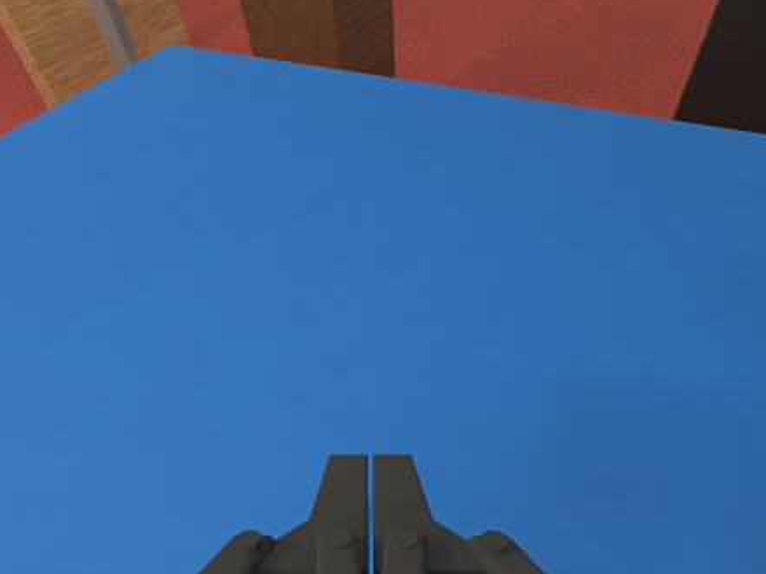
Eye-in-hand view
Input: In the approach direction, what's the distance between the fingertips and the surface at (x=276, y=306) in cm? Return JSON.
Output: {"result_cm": 23.1}
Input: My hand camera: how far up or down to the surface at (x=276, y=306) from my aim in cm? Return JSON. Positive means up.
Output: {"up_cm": 0.2}
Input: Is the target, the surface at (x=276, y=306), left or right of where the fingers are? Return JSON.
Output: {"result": "left"}
